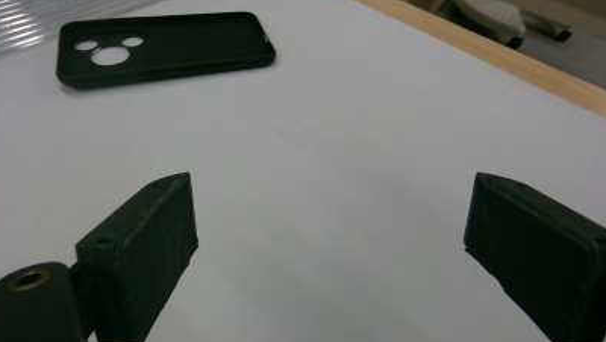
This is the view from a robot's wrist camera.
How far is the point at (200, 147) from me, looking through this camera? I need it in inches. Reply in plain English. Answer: The point at (200, 147) is at a depth of 9 inches.
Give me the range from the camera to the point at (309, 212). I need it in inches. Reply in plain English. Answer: The point at (309, 212) is at a depth of 8 inches.
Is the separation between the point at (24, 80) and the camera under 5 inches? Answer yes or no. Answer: no
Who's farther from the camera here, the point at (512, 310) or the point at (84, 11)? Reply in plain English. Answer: Measured from the camera, the farther of the point at (512, 310) and the point at (84, 11) is the point at (84, 11).
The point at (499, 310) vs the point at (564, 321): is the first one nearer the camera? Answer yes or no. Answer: no
